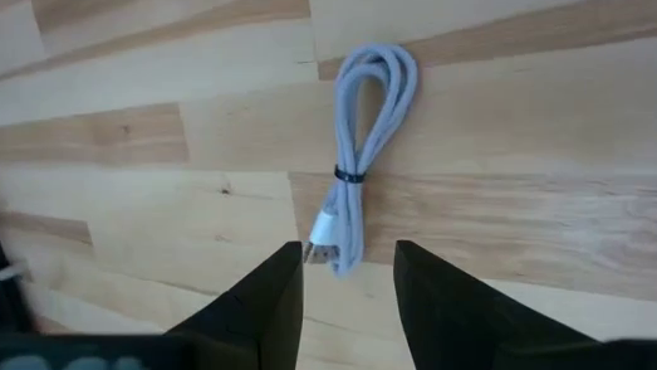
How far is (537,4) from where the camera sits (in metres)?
0.139

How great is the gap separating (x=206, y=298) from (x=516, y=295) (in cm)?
20.3

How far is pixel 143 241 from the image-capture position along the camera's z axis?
30.3cm

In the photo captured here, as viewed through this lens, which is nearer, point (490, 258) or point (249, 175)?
point (490, 258)

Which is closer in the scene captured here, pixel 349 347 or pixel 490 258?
pixel 490 258

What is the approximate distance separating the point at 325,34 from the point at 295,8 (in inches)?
0.77

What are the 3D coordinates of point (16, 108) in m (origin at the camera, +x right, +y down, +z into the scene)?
(-0.275, -0.067, 0.347)

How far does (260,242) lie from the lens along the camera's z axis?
240 mm

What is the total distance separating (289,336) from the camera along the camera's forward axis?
0.081m

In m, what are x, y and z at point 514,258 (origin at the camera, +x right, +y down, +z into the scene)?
(0.076, 0.030, 0.168)

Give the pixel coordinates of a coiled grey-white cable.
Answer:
[364, 128]

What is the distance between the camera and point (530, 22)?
0.142 metres

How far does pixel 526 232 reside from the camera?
0.163m

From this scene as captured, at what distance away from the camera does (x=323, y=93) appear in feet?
0.623

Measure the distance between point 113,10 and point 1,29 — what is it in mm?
155

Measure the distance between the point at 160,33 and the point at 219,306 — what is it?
0.692ft

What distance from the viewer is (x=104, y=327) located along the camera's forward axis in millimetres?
385
